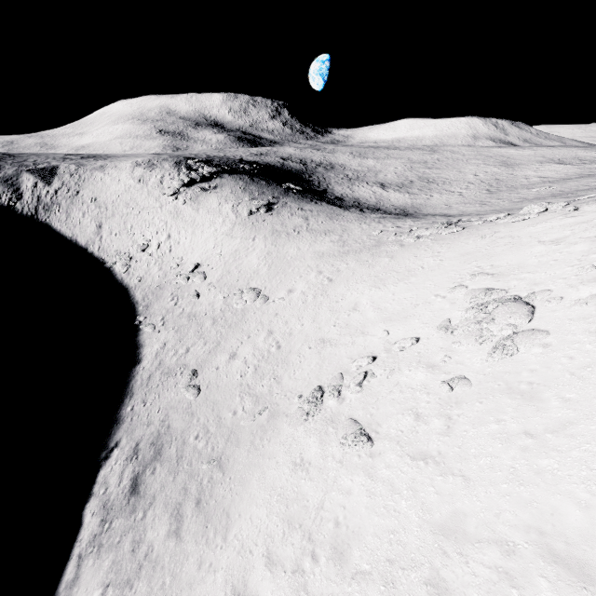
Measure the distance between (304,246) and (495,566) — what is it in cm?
3028

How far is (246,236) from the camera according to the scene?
3878cm

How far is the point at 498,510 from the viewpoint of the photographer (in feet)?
22.4

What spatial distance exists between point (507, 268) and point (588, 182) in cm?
4039

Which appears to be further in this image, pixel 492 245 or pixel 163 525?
pixel 492 245

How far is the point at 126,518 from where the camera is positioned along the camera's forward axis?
12.8 m

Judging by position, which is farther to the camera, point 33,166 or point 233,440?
point 33,166

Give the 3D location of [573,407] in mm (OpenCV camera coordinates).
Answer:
(6998, 2783, 7578)

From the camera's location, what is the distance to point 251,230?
3947 cm

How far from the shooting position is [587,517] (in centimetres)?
575

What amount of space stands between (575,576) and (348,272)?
71.5ft

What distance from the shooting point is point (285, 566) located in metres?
8.61

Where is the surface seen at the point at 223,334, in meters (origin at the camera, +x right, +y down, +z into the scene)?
(-6.41, 3.14, 25.47)

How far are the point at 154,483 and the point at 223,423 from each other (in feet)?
13.2

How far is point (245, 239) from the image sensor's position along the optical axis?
1506 inches

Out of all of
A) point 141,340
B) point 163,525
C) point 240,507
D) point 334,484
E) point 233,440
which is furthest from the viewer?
point 141,340

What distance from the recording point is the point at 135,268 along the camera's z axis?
37562 mm

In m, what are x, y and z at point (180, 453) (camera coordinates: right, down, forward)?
(-6.10, 8.08, 15.44)

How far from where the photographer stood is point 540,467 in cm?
699

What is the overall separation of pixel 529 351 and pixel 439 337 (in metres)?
3.98

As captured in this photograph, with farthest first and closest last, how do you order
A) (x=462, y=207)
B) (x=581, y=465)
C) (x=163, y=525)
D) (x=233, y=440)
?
(x=462, y=207) > (x=233, y=440) > (x=163, y=525) > (x=581, y=465)

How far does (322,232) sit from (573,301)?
27.6 meters
